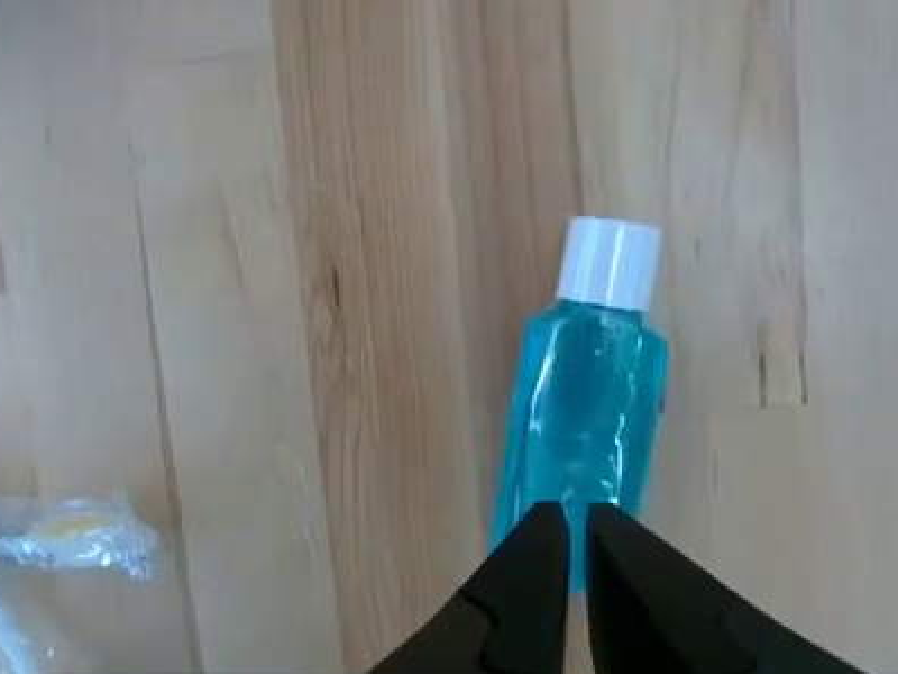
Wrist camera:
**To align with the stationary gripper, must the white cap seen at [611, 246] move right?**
no

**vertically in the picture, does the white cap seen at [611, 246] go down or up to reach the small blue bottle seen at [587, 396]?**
down

